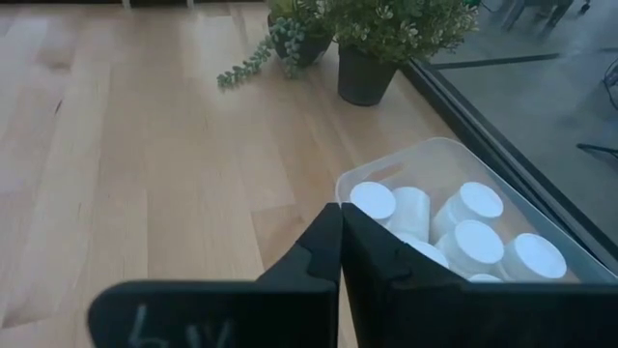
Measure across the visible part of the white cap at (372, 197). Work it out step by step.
True size ~ 3.5 cm
Opposite edges: (356, 185), (392, 213)
Size in pixels = sqrt((392 - 356)**2 + (213 - 185)**2) = 46 px
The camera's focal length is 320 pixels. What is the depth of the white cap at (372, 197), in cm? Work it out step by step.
Distance = focal length * true size / size in pixels = 320 * 3.5 / 46 = 24.3 cm
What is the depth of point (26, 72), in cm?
40.1
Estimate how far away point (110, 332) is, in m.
0.035
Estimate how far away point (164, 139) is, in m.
0.356
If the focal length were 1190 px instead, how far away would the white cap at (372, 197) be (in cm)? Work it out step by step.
Distance = focal length * true size / size in pixels = 1190 * 3.5 / 46 = 90.5 cm
